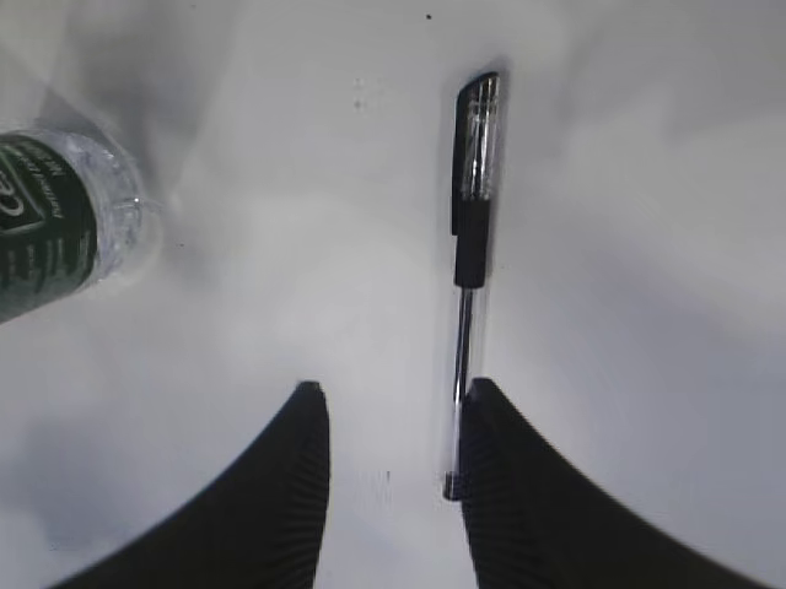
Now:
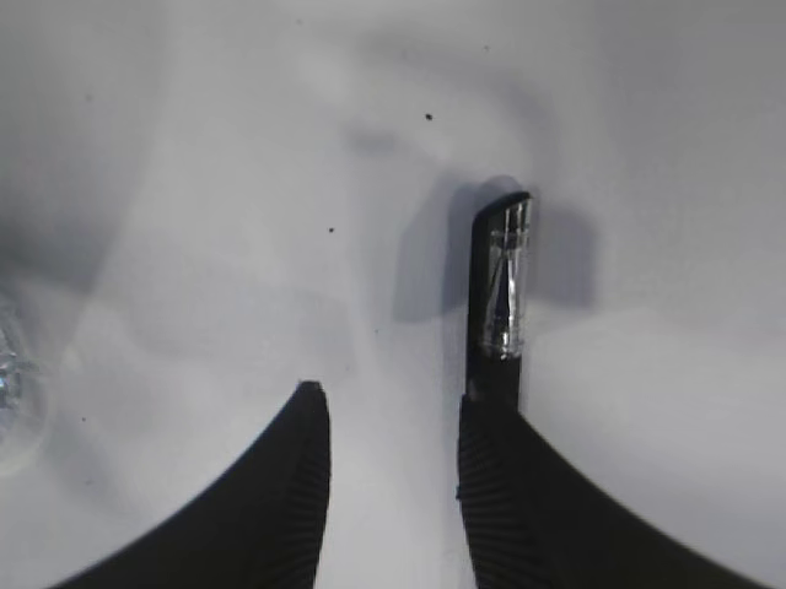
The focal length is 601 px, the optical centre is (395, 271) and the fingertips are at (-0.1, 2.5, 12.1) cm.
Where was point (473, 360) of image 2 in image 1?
[455, 203]
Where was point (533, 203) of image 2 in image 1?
[502, 77]
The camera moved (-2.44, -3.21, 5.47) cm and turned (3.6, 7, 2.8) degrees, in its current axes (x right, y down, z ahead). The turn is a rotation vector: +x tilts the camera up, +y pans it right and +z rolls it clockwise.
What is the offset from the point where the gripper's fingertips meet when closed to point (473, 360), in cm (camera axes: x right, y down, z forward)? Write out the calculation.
Same point in image 1: (455, 203)
Lens distortion: small
Without the rotation = (455, 203) rotated by (-3.6, -7, -2.8) degrees = (379, 240)
Disparity in y = 240 − 360 = -120 px
Pixels from centre = 240 − 271 = -31 px
Depth = (focal length × move down − pixels from centre × move ahead) ÷ disparity = (601 × (-3.21) − (-31) × 5.47) ÷ (-120) = (-1929.21 − (-169.57)) ÷ (-120) = -1759.64 ÷ (-120) = 14.7 cm
Right of the camera = (x − centre x) × depth ÷ focal length = (473 − 395) × 14.7 ÷ 601 = 1.9 cm
Down from the camera = (y − centre y) × depth ÷ focal length = (360 − 271) × 14.7 ÷ 601 = 2.2 cm
From the fingertips = (right, down, depth) − fingertips = (1.9, 2.2, 14.7) − (-0.1, 2.5, 12.1) = (2.0, -0.3, 2.6) cm
Between the fingers? no
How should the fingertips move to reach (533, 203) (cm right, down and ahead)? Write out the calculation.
Same point in image 1: (502, 77)
Lens distortion: small
Without the rotation = (502, 77) rotated by (-3.6, -7, -2.8) degrees = (418, 117)
Disparity in x = 418 − 533 = -115 px
Pixels from centre = 418 − 395 = 23 px
Depth = (focal length × move right − pixels from centre × move ahead) ÷ disparity = (601 × (-2.44) − 23 × 5.47) ÷ (-115) = (-1466.44 − 125.81) ÷ (-115) = -1592.25 ÷ (-115) = 13.8 cm
Right of the camera = (x − centre x) × depth ÷ focal length = (533 − 395) × 13.8 ÷ 601 = 3.2 cm
Down from the camera = (y − centre y) × depth ÷ focal length = (203 − 271) × 13.8 ÷ 601 = -1.6 cm
From the fingertips = (right, down, depth) − fingertips = (3.2, -1.6, 13.8) − (-0.1, 2.5, 12.1) = (3.3, -4.1, 1.7) cm
Between the fingers? no
